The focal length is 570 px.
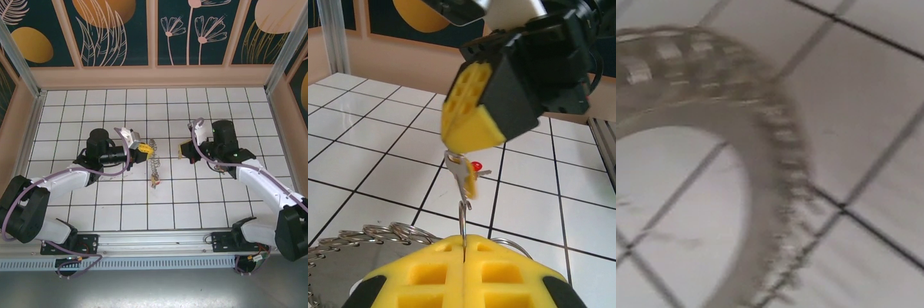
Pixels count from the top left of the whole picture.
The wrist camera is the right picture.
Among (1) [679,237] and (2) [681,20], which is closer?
(1) [679,237]

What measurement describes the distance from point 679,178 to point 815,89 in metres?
0.10

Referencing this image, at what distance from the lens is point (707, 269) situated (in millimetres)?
323

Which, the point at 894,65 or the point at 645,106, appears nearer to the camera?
the point at 645,106

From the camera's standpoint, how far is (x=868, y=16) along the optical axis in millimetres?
364

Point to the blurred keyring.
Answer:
[631,245]

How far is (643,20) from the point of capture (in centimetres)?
47.4

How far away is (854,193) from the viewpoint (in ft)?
1.00

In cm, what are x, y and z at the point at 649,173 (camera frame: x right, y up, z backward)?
(-8.0, -1.3, -38.2)

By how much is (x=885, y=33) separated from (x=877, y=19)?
0.01m

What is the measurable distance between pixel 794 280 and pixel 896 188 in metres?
0.07

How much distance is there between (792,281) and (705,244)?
0.06m

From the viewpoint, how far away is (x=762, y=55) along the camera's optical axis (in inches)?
15.38

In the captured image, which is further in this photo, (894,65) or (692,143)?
(692,143)

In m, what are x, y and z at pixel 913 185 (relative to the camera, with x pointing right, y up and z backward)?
(0.075, -0.016, -0.291)

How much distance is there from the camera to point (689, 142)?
0.38m

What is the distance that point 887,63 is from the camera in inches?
13.35

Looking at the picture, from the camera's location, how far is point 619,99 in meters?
0.16
